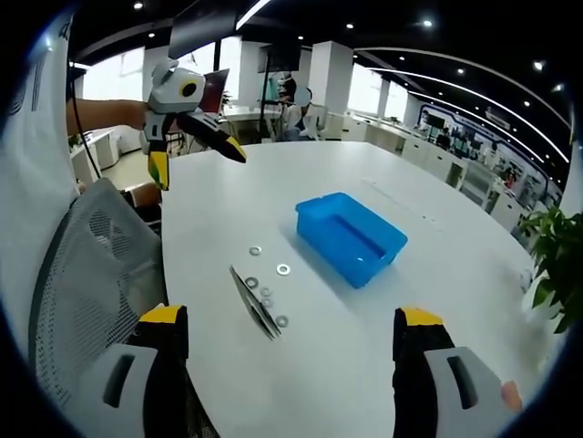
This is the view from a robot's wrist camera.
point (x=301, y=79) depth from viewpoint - 3.820m.
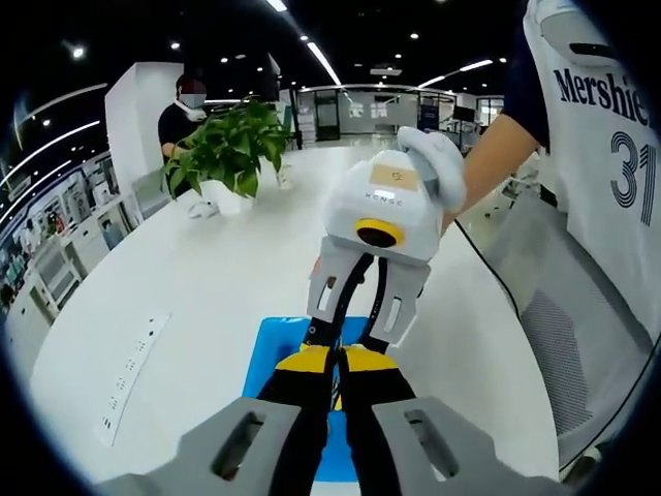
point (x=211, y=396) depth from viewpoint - 0.186m.
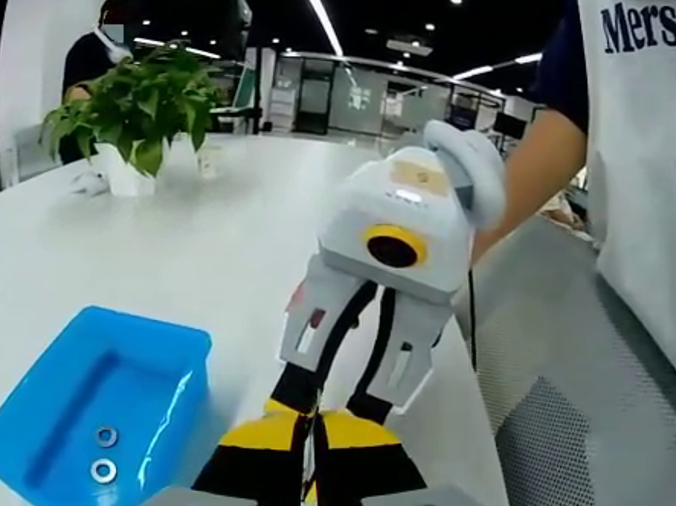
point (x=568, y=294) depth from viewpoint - 0.271m.
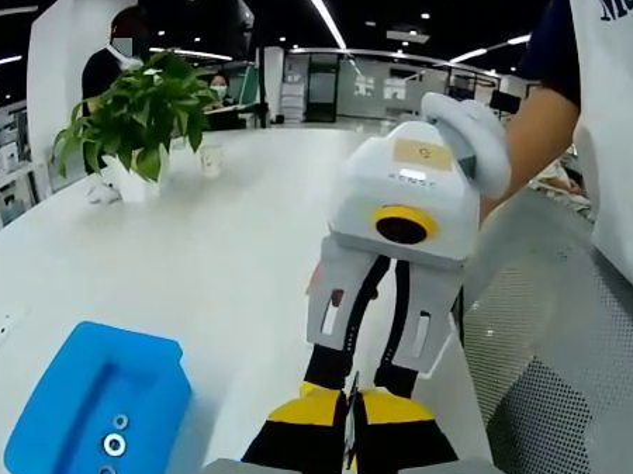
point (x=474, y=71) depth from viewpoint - 4.921m.
